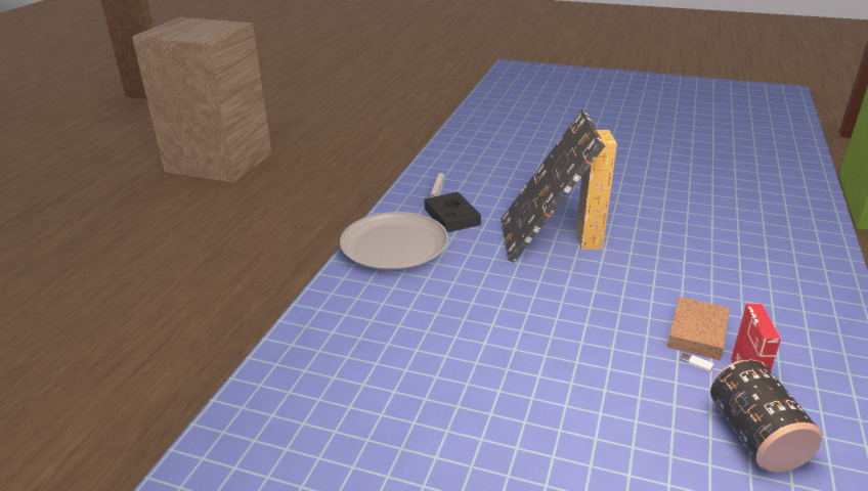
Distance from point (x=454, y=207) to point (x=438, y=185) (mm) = 70
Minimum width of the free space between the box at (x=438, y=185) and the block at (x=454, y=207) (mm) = 9
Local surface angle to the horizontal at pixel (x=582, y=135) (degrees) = 58
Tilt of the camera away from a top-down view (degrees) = 58
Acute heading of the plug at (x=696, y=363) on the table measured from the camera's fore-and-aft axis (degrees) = 53
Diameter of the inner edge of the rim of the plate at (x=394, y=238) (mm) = 175
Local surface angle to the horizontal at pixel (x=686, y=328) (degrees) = 0
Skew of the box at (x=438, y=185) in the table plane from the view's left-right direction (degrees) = 80
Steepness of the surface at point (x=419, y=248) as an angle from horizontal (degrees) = 0
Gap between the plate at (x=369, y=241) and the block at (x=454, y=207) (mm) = 6
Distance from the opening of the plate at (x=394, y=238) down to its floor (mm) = 14
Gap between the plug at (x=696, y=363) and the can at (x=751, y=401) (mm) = 55
